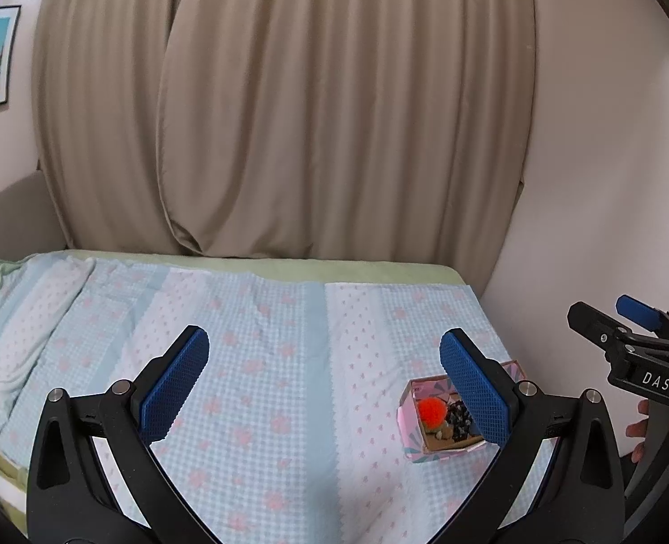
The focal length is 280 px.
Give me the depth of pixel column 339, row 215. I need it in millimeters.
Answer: Pixel column 339, row 215 lies at roughly 958 millimeters from the camera.
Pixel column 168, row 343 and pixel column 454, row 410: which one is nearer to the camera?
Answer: Between pixel column 454, row 410 and pixel column 168, row 343, the nearer to the camera turns out to be pixel column 454, row 410.
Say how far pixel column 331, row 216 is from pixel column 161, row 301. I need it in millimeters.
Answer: The 3D distance between pixel column 331, row 216 and pixel column 161, row 301 comes to 670 millimeters.
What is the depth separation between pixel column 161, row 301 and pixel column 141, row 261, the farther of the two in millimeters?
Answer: Along the optical axis, pixel column 141, row 261 is offset behind pixel column 161, row 301 by 135 millimeters.
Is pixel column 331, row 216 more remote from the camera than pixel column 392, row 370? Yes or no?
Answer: Yes.
